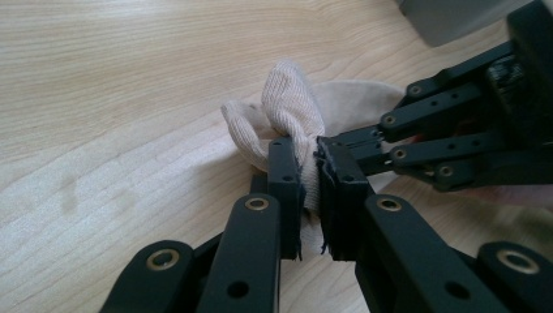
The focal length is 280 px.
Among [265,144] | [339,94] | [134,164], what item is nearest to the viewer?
[265,144]

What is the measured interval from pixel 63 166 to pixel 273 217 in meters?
0.114

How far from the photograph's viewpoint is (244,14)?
7.96 inches

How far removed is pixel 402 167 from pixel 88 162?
0.507 feet

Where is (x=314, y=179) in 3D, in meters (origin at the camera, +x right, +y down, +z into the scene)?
(0.013, 0.008, 0.097)

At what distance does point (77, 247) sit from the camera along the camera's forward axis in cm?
12.1

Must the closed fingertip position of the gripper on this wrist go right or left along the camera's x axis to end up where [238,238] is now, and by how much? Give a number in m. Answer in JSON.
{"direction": "left", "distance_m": 0.018}

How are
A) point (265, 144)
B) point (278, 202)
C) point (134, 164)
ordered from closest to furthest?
point (278, 202)
point (265, 144)
point (134, 164)

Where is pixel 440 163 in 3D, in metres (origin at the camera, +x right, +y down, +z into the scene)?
(0.081, 0.003, 0.139)

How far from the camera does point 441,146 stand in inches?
5.49

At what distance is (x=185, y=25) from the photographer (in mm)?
180

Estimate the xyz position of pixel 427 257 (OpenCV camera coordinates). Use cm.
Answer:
(2.9, 2.0, 5.5)

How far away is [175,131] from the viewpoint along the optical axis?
0.506ft

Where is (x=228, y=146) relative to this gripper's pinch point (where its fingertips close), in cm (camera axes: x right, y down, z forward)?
(-3.7, -1.3, 5.0)

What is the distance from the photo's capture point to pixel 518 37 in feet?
0.362

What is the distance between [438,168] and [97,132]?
169 millimetres

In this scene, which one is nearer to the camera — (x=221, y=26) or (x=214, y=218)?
(x=214, y=218)

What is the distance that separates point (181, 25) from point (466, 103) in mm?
171

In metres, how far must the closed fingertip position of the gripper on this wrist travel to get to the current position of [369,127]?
0.065

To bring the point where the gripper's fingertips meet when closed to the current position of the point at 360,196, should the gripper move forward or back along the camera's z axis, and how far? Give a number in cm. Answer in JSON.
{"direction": "back", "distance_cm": 3.6}

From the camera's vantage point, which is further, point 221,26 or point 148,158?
point 221,26

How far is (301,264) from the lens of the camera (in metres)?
0.157

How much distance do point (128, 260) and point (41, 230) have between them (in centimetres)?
3.7

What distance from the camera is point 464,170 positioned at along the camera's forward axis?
0.437 ft

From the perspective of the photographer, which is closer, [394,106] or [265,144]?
[265,144]

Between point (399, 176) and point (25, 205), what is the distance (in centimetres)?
21.5

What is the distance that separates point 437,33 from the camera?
0.272 metres
